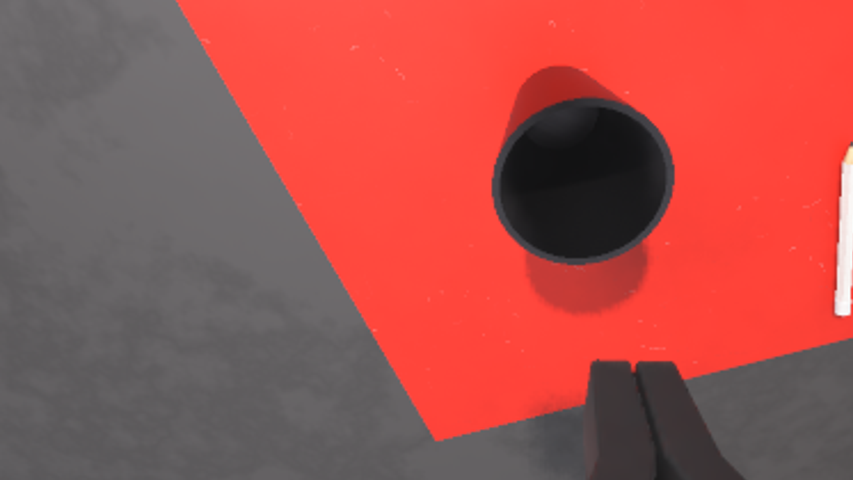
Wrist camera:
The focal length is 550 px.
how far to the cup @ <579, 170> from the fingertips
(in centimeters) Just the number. 17.1
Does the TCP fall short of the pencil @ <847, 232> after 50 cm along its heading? No
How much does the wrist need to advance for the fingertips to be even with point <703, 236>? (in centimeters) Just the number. 20.1
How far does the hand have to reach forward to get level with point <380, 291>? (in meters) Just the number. 0.200
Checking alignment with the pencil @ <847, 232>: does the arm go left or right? right
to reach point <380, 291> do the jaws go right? No
